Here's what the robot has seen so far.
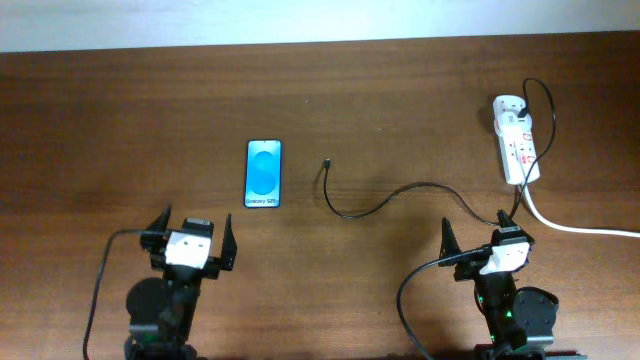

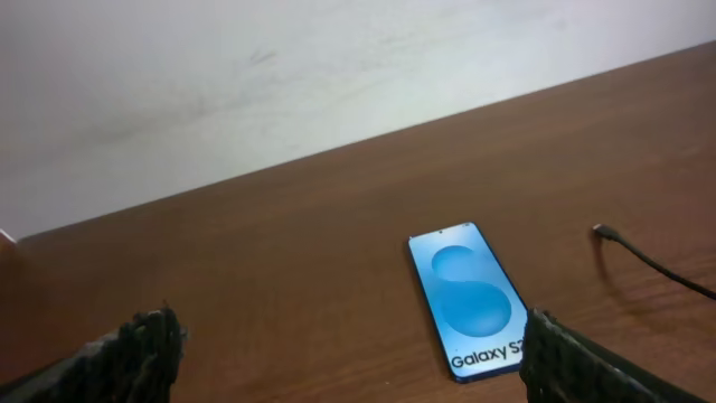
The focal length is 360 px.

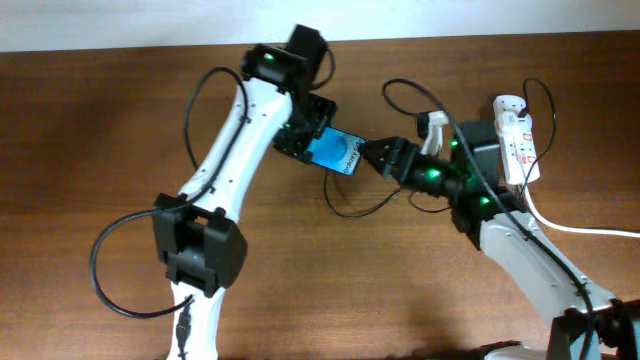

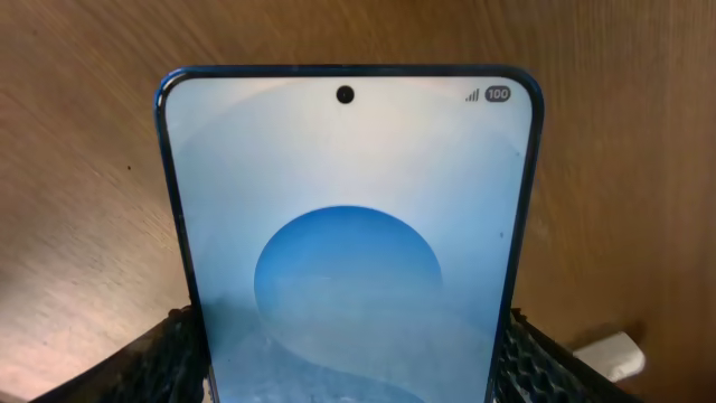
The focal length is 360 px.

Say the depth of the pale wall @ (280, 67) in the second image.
~21.0 in
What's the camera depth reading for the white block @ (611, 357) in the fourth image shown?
~16.0 in
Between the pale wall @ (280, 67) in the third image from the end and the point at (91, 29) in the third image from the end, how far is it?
~9.8 in
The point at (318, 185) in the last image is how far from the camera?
~3.0 in
